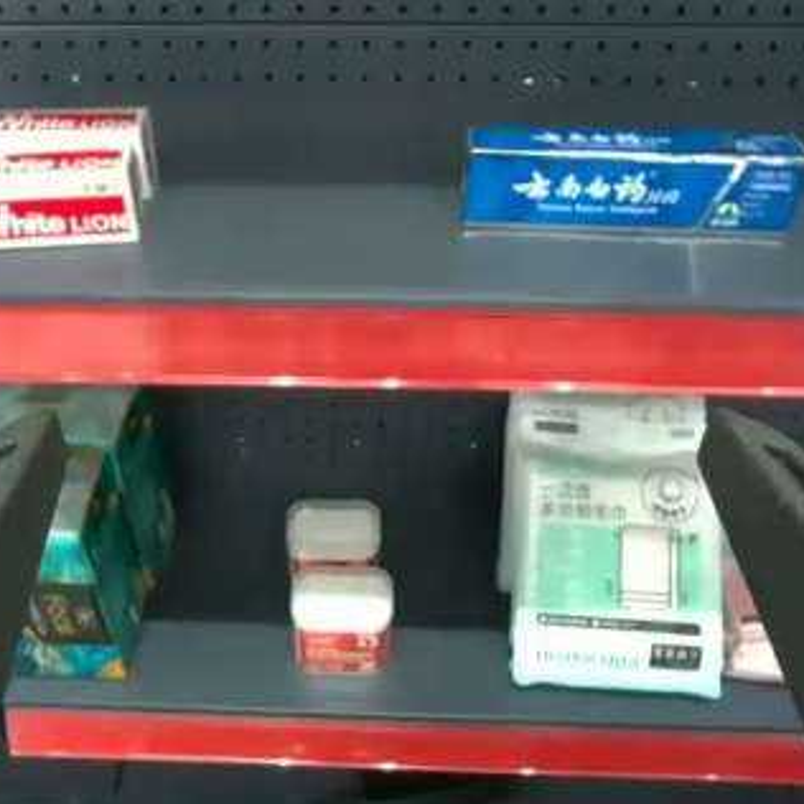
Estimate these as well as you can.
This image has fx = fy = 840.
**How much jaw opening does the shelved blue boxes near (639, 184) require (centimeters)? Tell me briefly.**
Around 5.4cm, I'd say.

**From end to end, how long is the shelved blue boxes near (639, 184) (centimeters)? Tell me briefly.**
I'd say 18.0cm.

